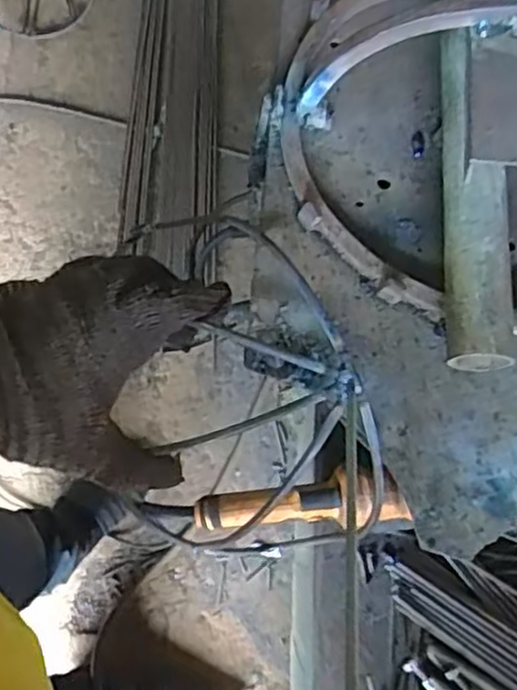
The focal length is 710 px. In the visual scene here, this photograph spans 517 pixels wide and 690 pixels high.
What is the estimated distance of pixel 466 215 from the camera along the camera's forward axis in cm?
36.5

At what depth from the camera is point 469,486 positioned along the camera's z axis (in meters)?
0.37

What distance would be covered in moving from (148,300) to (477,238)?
0.562 ft

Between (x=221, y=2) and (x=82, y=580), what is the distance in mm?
1142

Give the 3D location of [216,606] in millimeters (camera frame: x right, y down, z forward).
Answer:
(-67, 414, 1152)

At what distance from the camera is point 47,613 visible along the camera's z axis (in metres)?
1.15

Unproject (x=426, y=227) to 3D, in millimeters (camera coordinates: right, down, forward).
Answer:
(96, -67, 402)

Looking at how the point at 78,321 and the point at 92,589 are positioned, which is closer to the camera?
the point at 78,321

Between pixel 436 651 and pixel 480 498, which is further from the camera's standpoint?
pixel 436 651

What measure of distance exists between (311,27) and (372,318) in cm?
18.2

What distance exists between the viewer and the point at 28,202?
1322 millimetres

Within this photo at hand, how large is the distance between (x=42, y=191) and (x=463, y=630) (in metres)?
1.06

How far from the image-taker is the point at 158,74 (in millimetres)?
1378

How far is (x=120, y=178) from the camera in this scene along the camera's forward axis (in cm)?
132.9

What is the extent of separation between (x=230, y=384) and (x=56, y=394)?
86.7 centimetres

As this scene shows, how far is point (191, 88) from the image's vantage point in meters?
1.39

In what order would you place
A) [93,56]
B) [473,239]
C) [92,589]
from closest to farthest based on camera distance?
1. [473,239]
2. [92,589]
3. [93,56]

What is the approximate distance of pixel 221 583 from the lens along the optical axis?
116.4 cm

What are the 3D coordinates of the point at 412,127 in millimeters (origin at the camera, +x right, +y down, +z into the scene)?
(92, -131, 419)

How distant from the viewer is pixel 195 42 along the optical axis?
4.656 feet

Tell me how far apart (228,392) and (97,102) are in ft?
2.12

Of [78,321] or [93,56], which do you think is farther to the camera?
[93,56]

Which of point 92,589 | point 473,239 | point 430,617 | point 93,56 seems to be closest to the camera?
point 473,239
